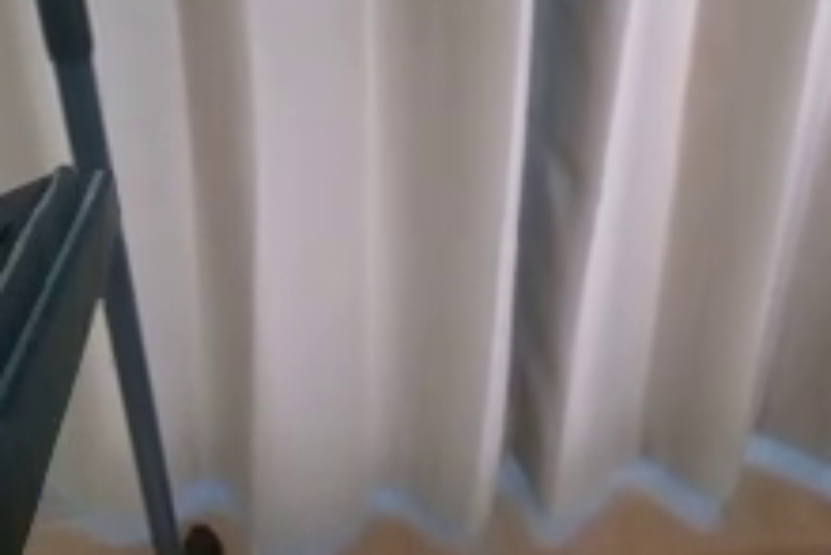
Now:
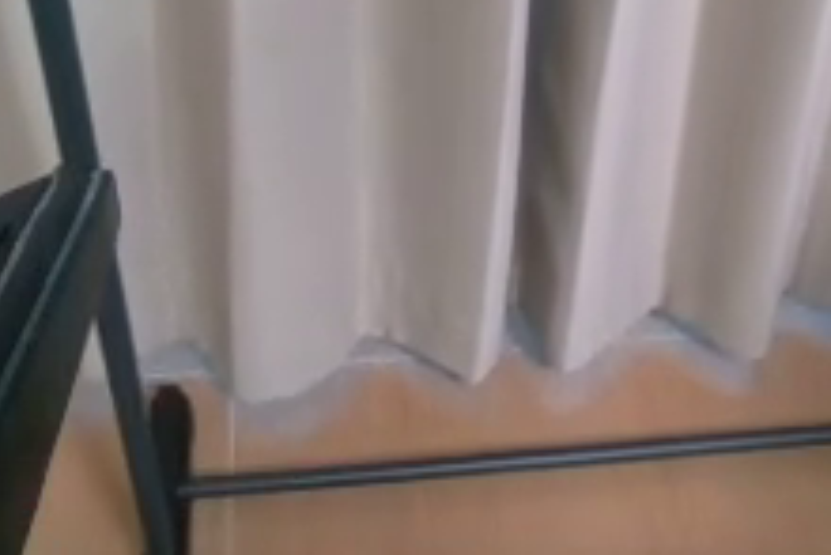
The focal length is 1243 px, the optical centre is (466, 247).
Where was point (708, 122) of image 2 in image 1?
[678, 309]
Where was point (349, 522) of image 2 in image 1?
out of view
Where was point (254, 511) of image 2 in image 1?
out of view
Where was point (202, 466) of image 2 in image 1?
out of view
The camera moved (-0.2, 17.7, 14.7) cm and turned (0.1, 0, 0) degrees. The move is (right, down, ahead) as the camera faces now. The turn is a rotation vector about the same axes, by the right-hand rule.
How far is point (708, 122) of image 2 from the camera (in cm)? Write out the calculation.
In image 1: (678, 309)
Lens distortion: small
Without the rotation = (678, 309) rotated by (-0.1, 0, 0) degrees = (678, 311)
Shift in y = 311 − 122 = 189 px
Pixels from centre = 311 − 247 = 64 px
Depth = (focal length × move down − pixels from centre × move ahead) / shift = (1243 × 17.7 − 64 × 14.7) / 189 = (22001.1 − 940.8) / 189 = 21060.3 / 189 = 111.4 cm
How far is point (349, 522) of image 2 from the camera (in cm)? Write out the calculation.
In image 1: out of view, so can't triangulate
Estimated depth ≈ 112.5 cm
